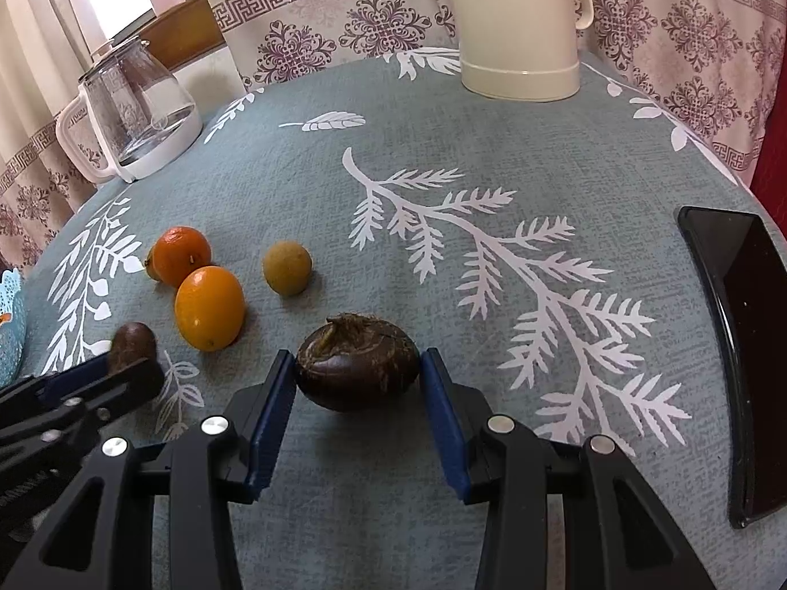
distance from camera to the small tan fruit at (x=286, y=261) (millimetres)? 171 mm.
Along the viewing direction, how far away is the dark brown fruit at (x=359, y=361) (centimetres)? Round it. 11 cm.
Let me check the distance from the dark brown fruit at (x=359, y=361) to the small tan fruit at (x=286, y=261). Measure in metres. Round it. 0.08 m.
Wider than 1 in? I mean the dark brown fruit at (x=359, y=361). Yes.
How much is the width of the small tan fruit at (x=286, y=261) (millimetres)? 25 mm.
